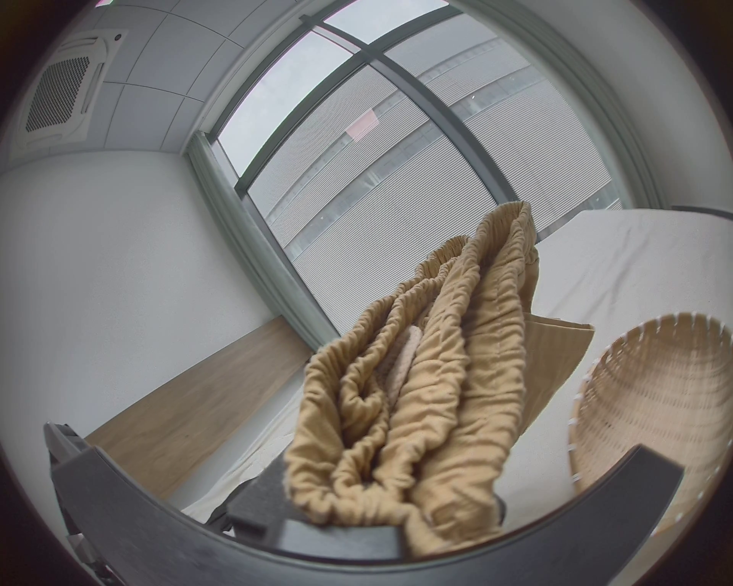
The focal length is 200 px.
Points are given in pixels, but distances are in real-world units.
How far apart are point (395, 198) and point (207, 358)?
55.48 inches

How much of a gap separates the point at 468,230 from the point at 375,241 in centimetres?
56.7

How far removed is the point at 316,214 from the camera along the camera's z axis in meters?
1.317

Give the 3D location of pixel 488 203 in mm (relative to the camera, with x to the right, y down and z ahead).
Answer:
(700, -514, 960)

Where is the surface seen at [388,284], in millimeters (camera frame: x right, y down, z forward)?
(147, -58, 1271)

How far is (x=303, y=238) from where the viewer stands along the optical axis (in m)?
1.408

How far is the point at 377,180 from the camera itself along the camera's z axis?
112.2 centimetres

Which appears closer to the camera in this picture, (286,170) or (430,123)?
(430,123)

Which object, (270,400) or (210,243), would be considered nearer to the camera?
(270,400)

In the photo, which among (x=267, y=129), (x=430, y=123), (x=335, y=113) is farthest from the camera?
(x=267, y=129)

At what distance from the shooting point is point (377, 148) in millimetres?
1059

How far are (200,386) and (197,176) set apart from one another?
5.763 feet

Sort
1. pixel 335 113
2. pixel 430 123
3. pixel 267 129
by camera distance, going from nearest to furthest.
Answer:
pixel 430 123
pixel 335 113
pixel 267 129

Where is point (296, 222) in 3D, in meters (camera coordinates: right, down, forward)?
(-0.515, -0.532, 1.391)

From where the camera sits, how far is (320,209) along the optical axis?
4.248 feet

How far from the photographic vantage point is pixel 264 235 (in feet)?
4.706

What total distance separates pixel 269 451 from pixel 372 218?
126.3 cm

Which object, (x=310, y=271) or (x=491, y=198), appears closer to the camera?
(x=491, y=198)

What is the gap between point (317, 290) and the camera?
1479 millimetres

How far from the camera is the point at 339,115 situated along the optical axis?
3.431 ft

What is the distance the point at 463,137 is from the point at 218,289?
1.756 metres

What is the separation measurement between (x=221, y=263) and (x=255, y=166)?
831 mm

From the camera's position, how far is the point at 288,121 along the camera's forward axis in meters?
1.117
